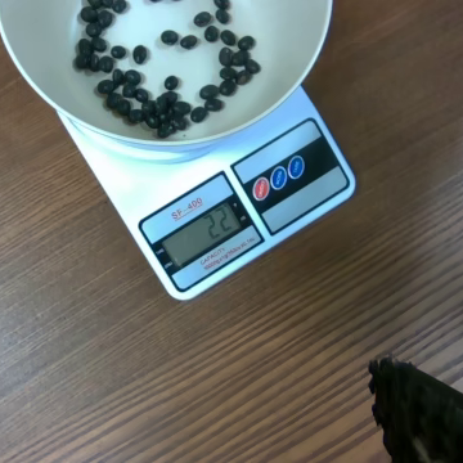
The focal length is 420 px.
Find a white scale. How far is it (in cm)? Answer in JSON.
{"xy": [210, 207], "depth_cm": 27.9}
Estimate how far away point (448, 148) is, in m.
0.314
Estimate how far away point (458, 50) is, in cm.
32.0
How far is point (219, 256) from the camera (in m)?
0.281
